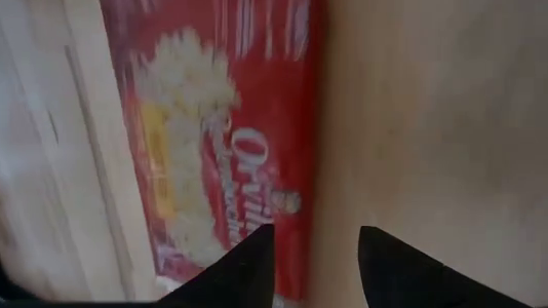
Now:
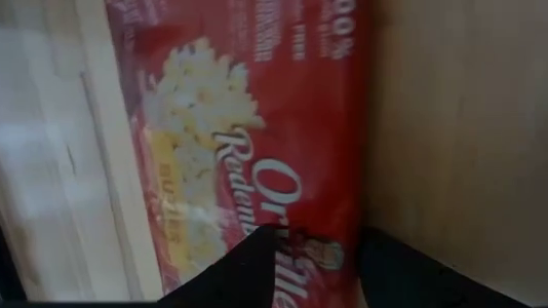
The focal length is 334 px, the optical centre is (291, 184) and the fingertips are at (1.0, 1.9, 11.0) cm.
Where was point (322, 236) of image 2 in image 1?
[284, 188]
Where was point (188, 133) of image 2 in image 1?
[177, 108]
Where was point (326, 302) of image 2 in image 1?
[288, 239]
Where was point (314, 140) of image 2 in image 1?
[279, 117]
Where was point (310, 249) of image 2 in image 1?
[275, 199]
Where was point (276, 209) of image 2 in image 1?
[249, 169]
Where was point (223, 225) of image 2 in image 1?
[205, 182]
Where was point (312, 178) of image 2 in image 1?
[276, 144]
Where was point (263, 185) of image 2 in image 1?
[239, 149]
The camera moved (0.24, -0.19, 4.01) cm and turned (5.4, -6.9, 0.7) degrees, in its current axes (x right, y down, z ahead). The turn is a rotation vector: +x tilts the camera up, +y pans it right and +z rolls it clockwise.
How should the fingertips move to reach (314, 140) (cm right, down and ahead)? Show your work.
Match in image 1: (279, 117)
Lens distortion: small
Without the rotation = (279, 117) rotated by (-5.4, 6.9, -0.7) degrees = (319, 149)
Parallax in y = 149 - 140 = 9 px, too small to triangulate
Depth ~ 9.5 cm
Right of the camera = (x - centre x) * depth / focal length = (314 - 291) * 9.5 / 334 = 0.7 cm
Down from the camera = (y - centre y) * depth / focal length = (140 - 184) * 9.5 / 334 = -1.3 cm
From the fingertips = (right, down, depth) - fingertips = (0.7, -1.3, 9.5) - (1.0, 1.9, 11.0) = (-0.3, -3.2, -1.5) cm
Between the fingers? no
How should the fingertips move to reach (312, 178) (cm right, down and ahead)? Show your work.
Match in image 1: (276, 144)
Lens distortion: small
Without the rotation = (276, 144) rotated by (-5.4, 6.9, -0.7) degrees = (316, 176)
Parallax in x = 316 - 312 = 4 px, too small to triangulate
Depth ~ 9.8 cm
Right of the camera = (x - centre x) * depth / focal length = (312 - 291) * 9.8 / 334 = 0.6 cm
Down from the camera = (y - centre y) * depth / focal length = (178 - 184) * 9.8 / 334 = -0.2 cm
From the fingertips = (right, down, depth) - fingertips = (0.6, -0.2, 9.8) - (1.0, 1.9, 11.0) = (-0.4, -2.1, -1.2) cm
Between the fingers? no
